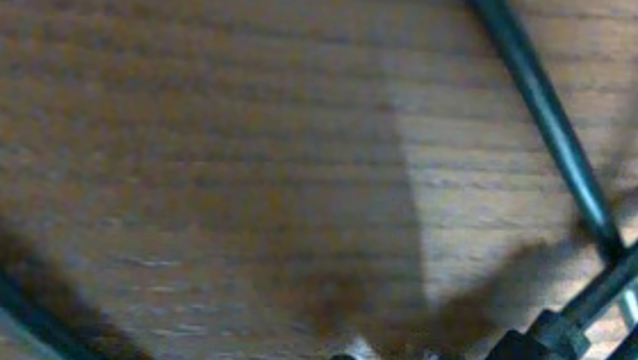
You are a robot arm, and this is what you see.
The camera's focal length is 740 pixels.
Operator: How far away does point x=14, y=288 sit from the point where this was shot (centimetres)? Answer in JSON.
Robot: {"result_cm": 9.0}
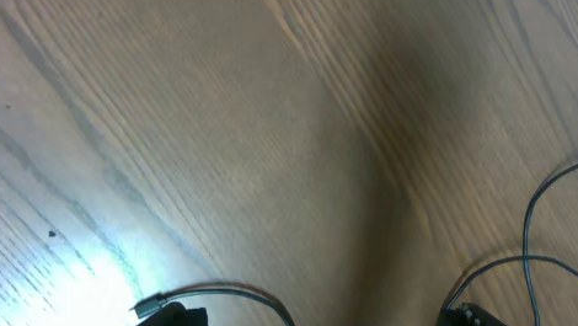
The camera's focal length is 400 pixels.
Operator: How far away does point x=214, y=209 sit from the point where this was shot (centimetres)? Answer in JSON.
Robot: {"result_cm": 36.0}
